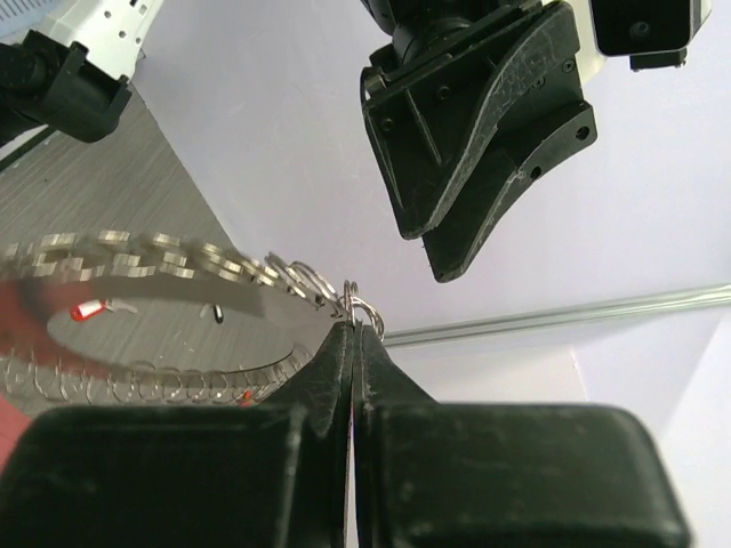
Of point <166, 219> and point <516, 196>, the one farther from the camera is point <166, 219>.
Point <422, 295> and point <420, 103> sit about 78.5 cm from each other.
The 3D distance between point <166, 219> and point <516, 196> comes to 59.4 cm.
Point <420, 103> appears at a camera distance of 21.4 cm.
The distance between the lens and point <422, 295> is 98.2 cm.
